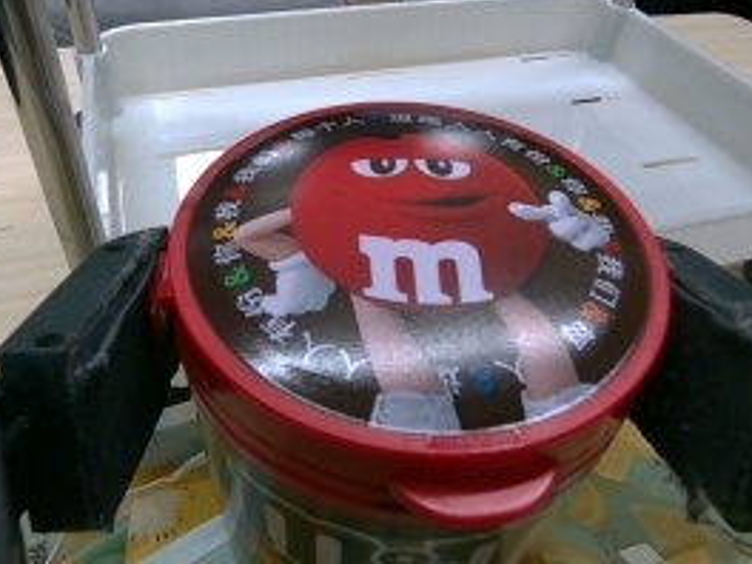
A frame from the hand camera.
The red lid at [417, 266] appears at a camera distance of 7.5 centimetres.
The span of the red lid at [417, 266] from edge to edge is 5.7 centimetres.
